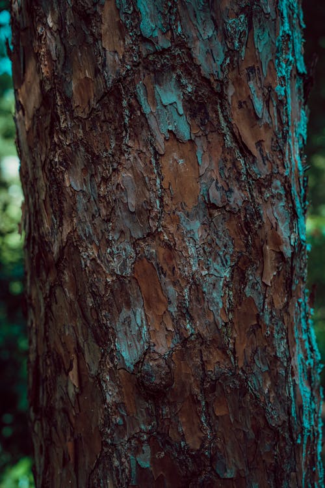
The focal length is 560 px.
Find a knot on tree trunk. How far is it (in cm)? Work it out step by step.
Location: (155, 373)
Endpoints: (151, 351), (158, 393)
Size in the image = √((158 - 151)² + (393 - 351)²) = 43 px
Actual size ≈ 5.0 cm
Depth = focal length × actual size / size in the image = 560 × 5.0 / 43 = 65.1 cm
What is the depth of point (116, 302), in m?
0.673
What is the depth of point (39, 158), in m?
0.732
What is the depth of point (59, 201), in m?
0.702
